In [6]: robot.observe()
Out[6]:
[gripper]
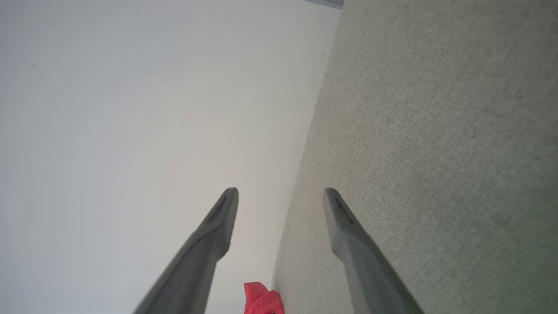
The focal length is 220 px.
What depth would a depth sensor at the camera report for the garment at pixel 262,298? approx. 48.2 cm
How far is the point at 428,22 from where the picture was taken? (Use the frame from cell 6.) approx. 14.9 cm
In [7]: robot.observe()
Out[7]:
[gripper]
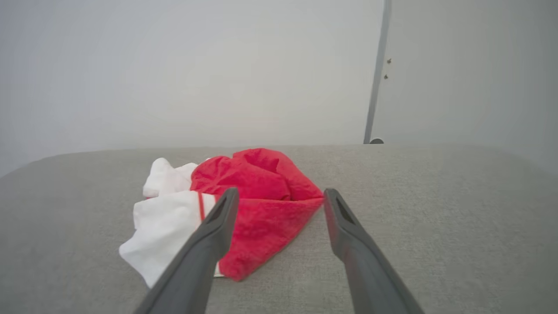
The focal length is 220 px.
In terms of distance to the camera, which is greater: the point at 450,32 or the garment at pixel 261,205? the point at 450,32
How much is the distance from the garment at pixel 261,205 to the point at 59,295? approx. 20.7 cm
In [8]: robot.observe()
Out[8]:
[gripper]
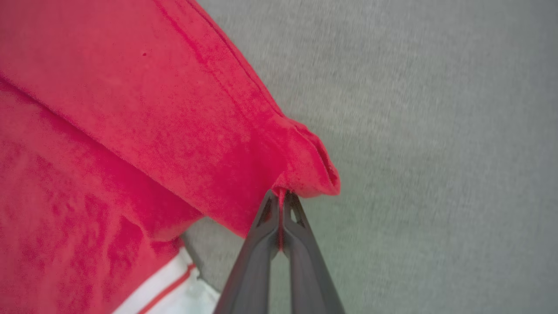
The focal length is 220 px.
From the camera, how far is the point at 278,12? approx. 15.5 cm
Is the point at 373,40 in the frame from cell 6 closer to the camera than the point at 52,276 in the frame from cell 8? no
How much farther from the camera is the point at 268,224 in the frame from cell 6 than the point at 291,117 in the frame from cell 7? 21.9 cm
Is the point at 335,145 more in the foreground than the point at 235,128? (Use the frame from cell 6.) yes
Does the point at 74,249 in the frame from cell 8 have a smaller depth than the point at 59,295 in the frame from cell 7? yes
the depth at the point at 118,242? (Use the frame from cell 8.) approx. 13.3 cm
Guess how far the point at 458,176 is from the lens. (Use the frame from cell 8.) approx. 14.6 cm
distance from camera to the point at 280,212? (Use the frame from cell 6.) approx. 79.1 cm
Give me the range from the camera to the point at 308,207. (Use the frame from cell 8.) approx. 14.1 cm
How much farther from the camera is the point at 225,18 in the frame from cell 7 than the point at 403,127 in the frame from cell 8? 33.9 cm
